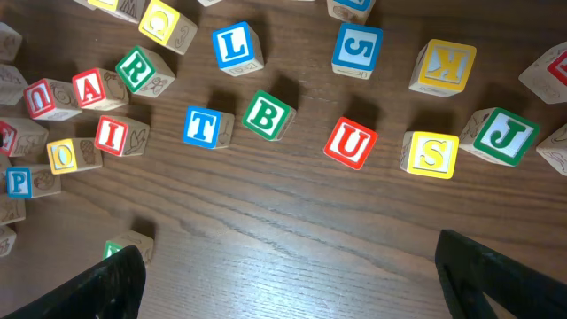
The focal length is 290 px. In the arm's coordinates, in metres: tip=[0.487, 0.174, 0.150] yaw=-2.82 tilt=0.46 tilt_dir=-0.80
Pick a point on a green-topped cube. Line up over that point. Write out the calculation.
Green-topped cube: pixel (268, 116)
Spot straight below the gripper: (319, 196)
Offset right in the image ~ -0.037 m
Offset up in the image ~ 0.064 m
Image right, in the arm's axes = (cos(yaw), sin(yaw)) = (cos(-2.82), sin(-2.82)) = (-0.949, -0.316)
Image up, in the arm's axes = (-sin(yaw), cos(yaw)) = (0.316, -0.949)
Move = offset right * image right + offset up * image up = -0.037 * (-0.949, -0.316) + 0.064 * (0.316, -0.949) = (0.055, -0.049) m
New position = tip + move = (0.487, 0.174) + (0.055, -0.049) = (0.542, 0.125) m
Length of the move = sqrt(0.055**2 + (-0.049)**2) = 0.074 m
Lined up to begin with (within 0.02 m)? 0.074 >= 0.02, so no
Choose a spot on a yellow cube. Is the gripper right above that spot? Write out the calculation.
Yellow cube: pixel (430, 149)
Spot straight below the gripper: (319, 196)
Offset right in the image ~ 0.078 m
Offset up in the image ~ 0.040 m
Image right, in the arm's axes = (cos(yaw), sin(yaw)) = (cos(-2.82), sin(-2.82)) = (-0.949, -0.316)
Image up, in the arm's axes = (-sin(yaw), cos(yaw)) = (0.316, -0.949)
Move = offset right * image right + offset up * image up = 0.078 * (-0.949, -0.316) + 0.040 * (0.316, -0.949) = (-0.061, -0.063) m
New position = tip + move = (0.487, 0.174) + (-0.061, -0.063) = (0.426, 0.111) m
Length of the move = sqrt((-0.061)**2 + (-0.063)**2) = 0.088 m
Lined up (within 0.02 m)? 0.088 >= 0.02, so no
